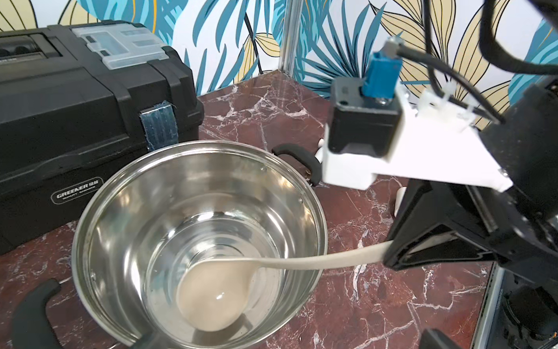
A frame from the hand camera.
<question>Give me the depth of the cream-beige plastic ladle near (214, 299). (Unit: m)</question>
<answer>0.301 m</answer>
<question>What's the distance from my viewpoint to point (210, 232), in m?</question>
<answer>0.417 m</answer>
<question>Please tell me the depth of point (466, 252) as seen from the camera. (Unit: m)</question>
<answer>0.166 m</answer>
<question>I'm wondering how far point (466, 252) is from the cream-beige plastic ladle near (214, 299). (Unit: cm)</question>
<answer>25.5 cm</answer>
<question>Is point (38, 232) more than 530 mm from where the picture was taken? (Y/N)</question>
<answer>N</answer>
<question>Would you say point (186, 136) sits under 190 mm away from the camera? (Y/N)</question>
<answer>N</answer>
